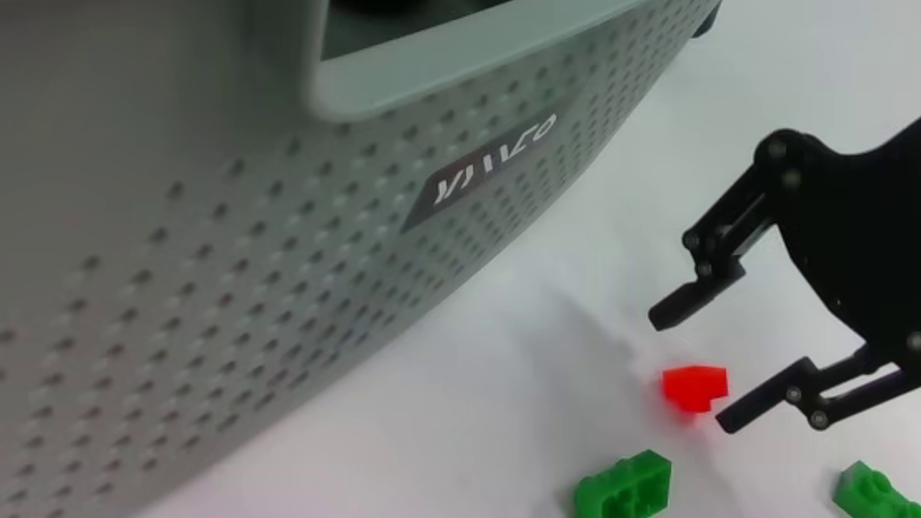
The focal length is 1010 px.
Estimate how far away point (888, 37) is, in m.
0.638
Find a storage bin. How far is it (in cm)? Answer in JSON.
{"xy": [200, 219], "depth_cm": 14.7}
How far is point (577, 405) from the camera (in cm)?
32.6
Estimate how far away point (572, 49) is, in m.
0.215
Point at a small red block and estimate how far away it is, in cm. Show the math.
Location: (693, 383)
Endpoints: (663, 389), (726, 389)
Apparent span = 726 - 663 = 63 px
Physical span ≈ 2.1 cm
Distance = focal length * physical span / apparent span = 1010 * 2.1 / 63 = 33.7 cm
